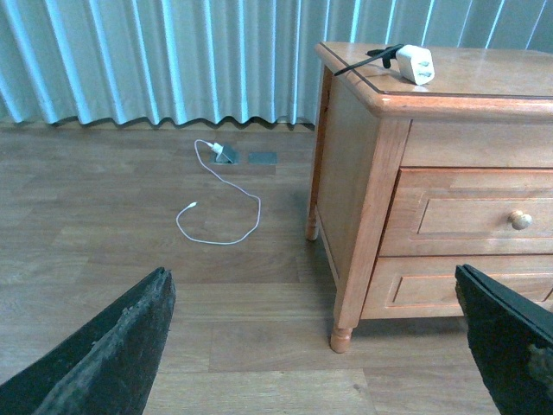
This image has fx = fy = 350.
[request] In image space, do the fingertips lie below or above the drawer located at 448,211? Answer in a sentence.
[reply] The fingertips appear below the drawer located at 448,211 in the 2D image.
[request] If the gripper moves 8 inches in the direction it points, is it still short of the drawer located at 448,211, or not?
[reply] Yes.
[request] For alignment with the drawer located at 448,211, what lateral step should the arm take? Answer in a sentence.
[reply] To line the gripper up with the drawer located at 448,211, it needs to move 9.2 inches to the right.
